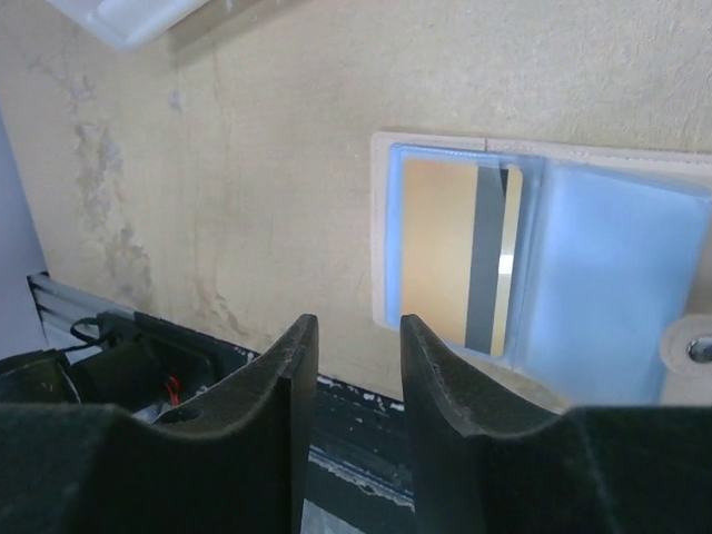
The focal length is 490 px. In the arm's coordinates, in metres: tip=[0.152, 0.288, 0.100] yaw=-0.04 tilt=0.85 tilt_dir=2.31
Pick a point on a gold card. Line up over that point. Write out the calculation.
Gold card: pixel (439, 245)
Where the gripper would land: (489, 256)
Error right in the image ≈ -0.025 m
Error up in the image ≈ 0.001 m
Image right, in the arm's axes = (cos(yaw), sin(yaw)) = (cos(-0.04), sin(-0.04)) = (0.999, -0.040)
Image up, in the arm's axes = (-sin(yaw), cos(yaw)) = (0.040, 0.999)
Move = error right * image right + error up * image up = -0.025 * (0.999, -0.040) + 0.001 * (0.040, 0.999) = (-0.025, 0.002) m
Target = tip + move = (0.152, 0.288) + (-0.025, 0.002) = (0.127, 0.290) m
Distance to move = sqrt((-0.025)^2 + 0.002^2) = 0.025 m
Lined up before moving (within 0.02 m)? 0.025 >= 0.02, so no
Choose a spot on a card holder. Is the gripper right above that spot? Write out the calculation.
Card holder: pixel (617, 278)
Where the gripper would land: (489, 256)
Error right in the image ≈ 0.053 m
Error up in the image ≈ 0.001 m
Image right, in the arm's axes = (cos(yaw), sin(yaw)) = (cos(-0.04), sin(-0.04)) = (0.999, -0.040)
Image up, in the arm's axes = (-sin(yaw), cos(yaw)) = (0.040, 0.999)
Move = error right * image right + error up * image up = 0.053 * (0.999, -0.040) + 0.001 * (0.040, 0.999) = (0.053, -0.001) m
Target = tip + move = (0.152, 0.288) + (0.053, -0.001) = (0.205, 0.287) m
Distance to move = sqrt(0.053^2 + (-0.001)^2) = 0.053 m
Lined up (within 0.02 m)? 0.053 >= 0.02, so no
